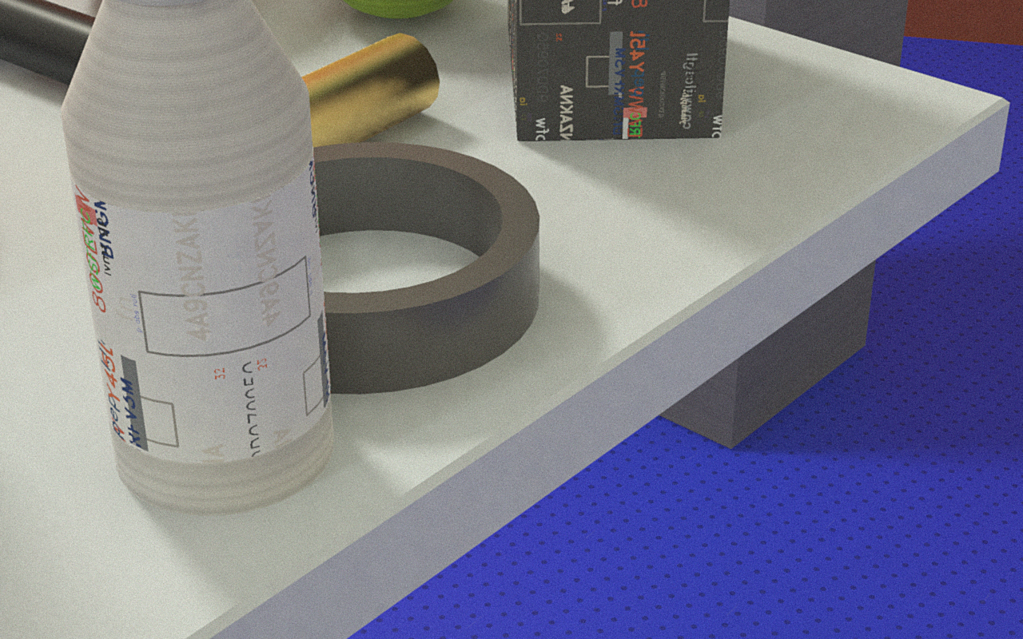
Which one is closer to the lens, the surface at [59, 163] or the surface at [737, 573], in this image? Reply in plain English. Comparing the surface at [59, 163] and the surface at [737, 573], the smaller distance from the camera belongs to the surface at [59, 163].
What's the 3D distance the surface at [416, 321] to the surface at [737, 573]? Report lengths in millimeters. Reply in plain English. Going straight from the surface at [416, 321] to the surface at [737, 573] covers 1353 millimetres.
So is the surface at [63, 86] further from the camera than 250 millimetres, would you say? yes
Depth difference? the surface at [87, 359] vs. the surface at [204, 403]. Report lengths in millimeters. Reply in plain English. The depth offset of the surface at [87, 359] relative to the surface at [204, 403] is 72 millimetres.
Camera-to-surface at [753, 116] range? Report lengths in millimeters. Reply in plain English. The surface at [753, 116] appears at a camera distance of 570 millimetres.
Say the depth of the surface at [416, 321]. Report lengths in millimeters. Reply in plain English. The distance from the camera to the surface at [416, 321] is 423 millimetres.
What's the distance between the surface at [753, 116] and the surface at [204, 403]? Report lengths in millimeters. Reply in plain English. Going straight from the surface at [753, 116] to the surface at [204, 403] covers 261 millimetres.
